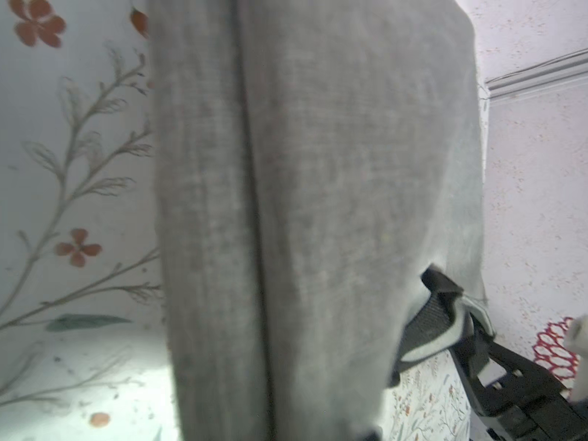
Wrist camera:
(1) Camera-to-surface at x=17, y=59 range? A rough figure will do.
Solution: Around 73 millimetres.
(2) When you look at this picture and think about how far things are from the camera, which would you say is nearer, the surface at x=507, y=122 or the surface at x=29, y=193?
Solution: The surface at x=29, y=193.
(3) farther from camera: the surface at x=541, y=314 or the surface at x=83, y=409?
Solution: The surface at x=541, y=314.
